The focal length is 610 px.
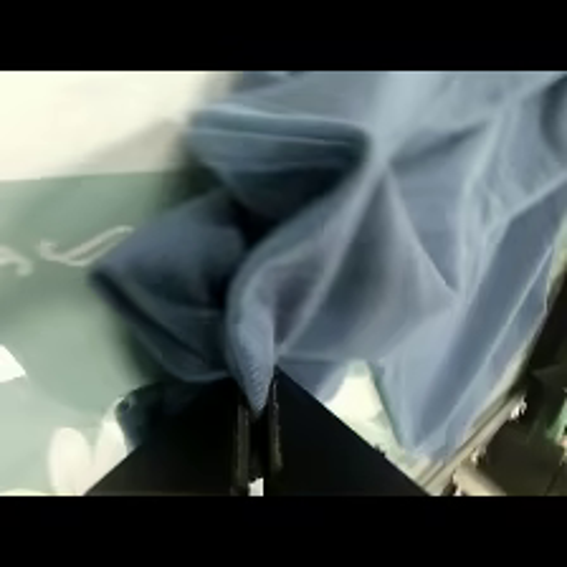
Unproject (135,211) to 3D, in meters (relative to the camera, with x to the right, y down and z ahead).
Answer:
(-0.035, -0.023, 0.167)

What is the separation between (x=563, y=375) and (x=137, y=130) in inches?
26.57

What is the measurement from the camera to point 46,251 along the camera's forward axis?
0.151 metres

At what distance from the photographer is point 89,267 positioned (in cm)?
16.3

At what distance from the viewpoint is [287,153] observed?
0.609 feet

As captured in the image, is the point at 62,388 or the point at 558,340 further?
the point at 558,340

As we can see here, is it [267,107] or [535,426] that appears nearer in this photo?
[267,107]

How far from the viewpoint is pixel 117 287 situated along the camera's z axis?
168 mm

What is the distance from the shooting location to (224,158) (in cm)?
18.1

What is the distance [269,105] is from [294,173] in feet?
0.073

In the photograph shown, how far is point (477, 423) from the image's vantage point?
2.063ft

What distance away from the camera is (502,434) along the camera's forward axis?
677mm

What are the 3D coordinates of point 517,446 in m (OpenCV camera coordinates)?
(0.277, 0.168, 0.666)

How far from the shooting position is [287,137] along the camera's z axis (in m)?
0.183

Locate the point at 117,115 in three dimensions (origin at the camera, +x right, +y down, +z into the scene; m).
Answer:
(-0.036, -0.044, 0.150)

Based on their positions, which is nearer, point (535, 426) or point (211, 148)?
point (211, 148)

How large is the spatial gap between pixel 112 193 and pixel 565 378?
26.58 inches

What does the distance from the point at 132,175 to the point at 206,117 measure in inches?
1.16

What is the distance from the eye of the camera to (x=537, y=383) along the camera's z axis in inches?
28.00

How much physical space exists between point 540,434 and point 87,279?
649mm

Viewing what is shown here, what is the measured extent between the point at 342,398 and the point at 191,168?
19.0 cm
